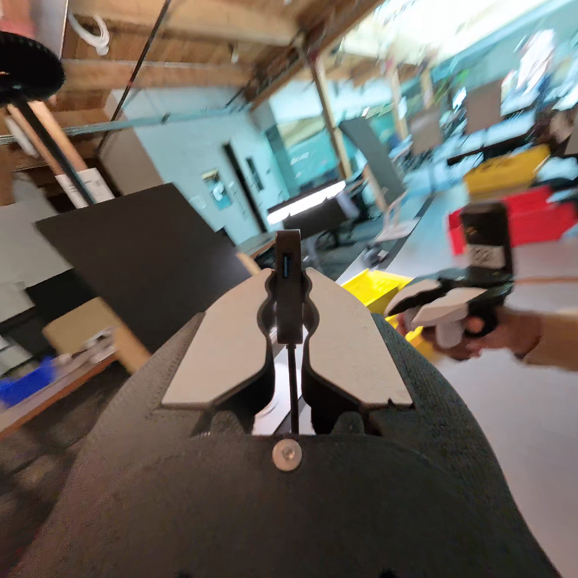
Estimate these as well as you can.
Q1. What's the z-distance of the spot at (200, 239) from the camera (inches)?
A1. 22.8 in.

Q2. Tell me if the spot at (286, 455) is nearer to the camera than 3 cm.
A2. no

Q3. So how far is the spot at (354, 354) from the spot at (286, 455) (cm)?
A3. It's about 3.7 cm.

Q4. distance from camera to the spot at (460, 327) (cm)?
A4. It's 26.1 cm away.

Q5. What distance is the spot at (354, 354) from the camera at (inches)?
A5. 3.1 in from the camera.

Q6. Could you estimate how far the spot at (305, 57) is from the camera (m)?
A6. Somewhere near 4.572 m.

